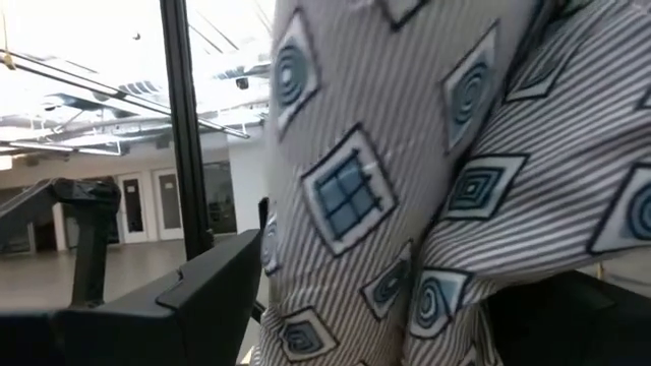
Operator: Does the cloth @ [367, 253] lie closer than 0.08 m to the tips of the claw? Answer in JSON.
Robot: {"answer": true}
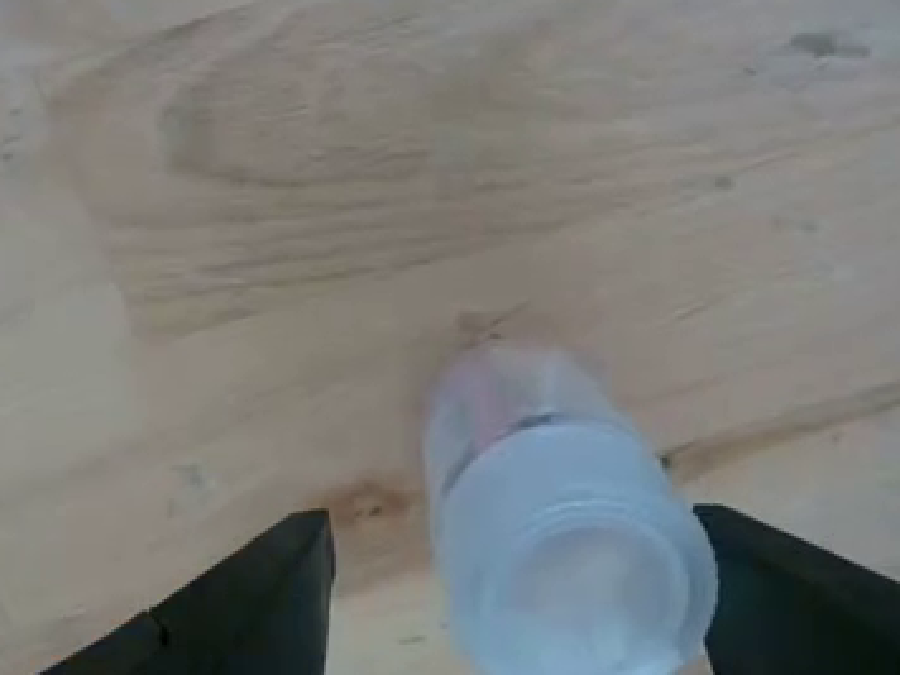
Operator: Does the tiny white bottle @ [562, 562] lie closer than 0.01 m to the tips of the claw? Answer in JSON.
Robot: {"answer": false}
